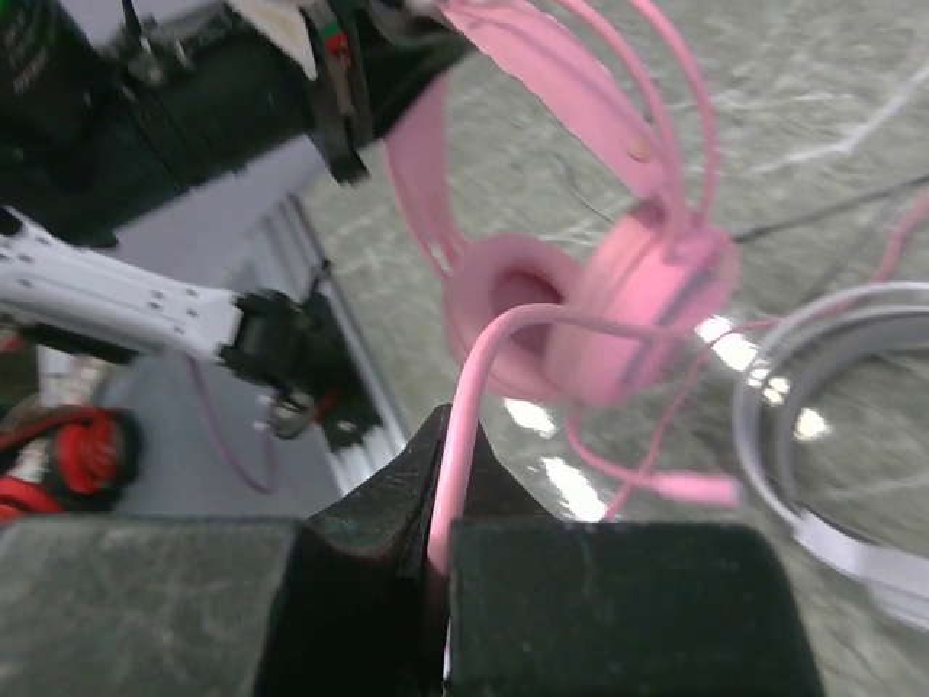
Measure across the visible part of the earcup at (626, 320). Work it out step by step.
Actual size ≈ 9.5 cm
Opposite edges: (568, 396), (697, 229)
Size in pixels = sqrt((697 - 568)^2 + (396 - 229)^2) = 211 px
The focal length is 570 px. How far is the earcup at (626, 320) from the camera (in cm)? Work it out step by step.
Distance from the camera = focal length * actual size / size in pixels = 570 * 9.5 / 211 = 25.7 cm
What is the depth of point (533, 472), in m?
0.493
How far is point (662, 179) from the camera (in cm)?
22.5
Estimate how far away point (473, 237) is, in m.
0.607
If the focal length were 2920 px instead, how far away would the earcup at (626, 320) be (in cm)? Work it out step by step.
Distance from the camera = focal length * actual size / size in pixels = 2920 * 9.5 / 211 = 131.5 cm
